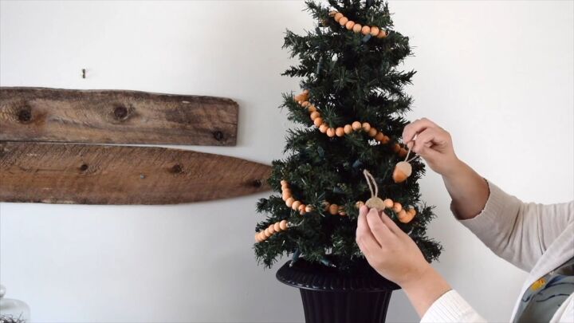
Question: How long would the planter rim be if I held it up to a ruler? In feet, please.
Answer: 0.7

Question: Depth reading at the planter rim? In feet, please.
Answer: 5.1

